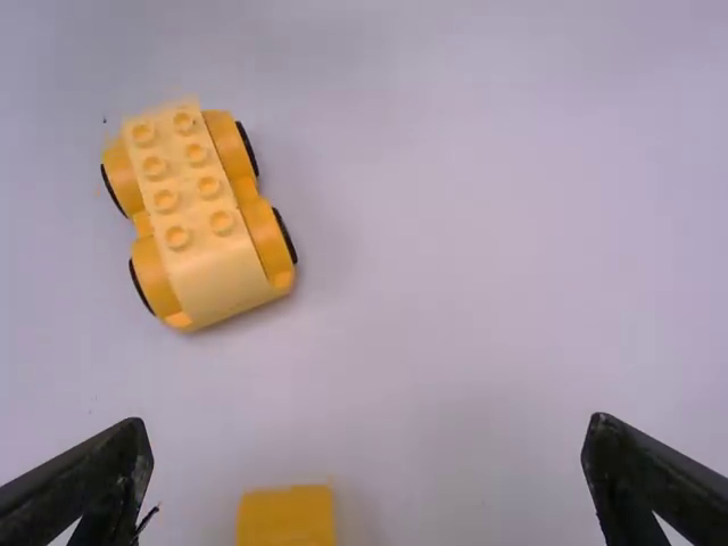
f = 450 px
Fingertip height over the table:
84 mm
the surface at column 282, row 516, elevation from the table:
21 mm
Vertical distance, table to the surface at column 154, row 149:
38 mm
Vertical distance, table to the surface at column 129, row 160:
34 mm
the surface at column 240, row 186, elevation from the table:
20 mm
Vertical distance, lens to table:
185 mm
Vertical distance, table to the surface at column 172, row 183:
38 mm
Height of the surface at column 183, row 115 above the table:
39 mm
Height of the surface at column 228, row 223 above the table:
41 mm
